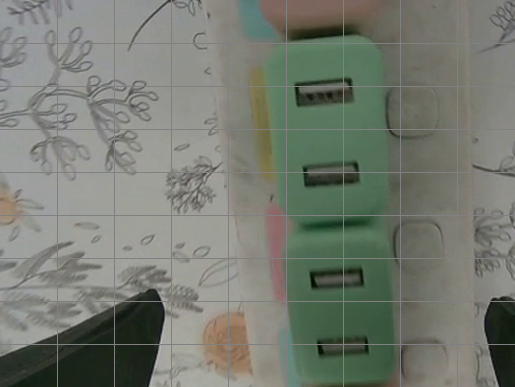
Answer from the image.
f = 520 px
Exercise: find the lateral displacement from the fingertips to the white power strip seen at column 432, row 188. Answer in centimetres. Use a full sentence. To line the gripper up with the white power strip seen at column 432, row 188, it needs to move 3.4cm to the right.
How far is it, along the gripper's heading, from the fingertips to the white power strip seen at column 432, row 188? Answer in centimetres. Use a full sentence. The axial distance from the jaws to the white power strip seen at column 432, row 188 is 3.6cm.
